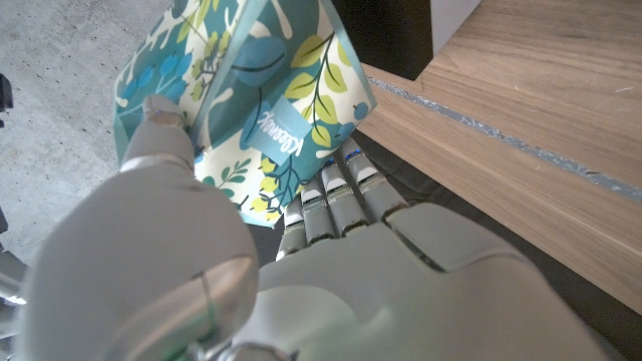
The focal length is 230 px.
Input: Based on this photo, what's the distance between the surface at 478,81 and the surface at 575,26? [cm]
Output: 9.3 centimetres
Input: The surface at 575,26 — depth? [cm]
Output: 15.7 centimetres
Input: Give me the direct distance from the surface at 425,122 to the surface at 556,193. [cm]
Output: 19.3 centimetres
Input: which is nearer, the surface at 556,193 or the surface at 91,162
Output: the surface at 556,193
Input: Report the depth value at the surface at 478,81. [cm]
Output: 24.9 centimetres
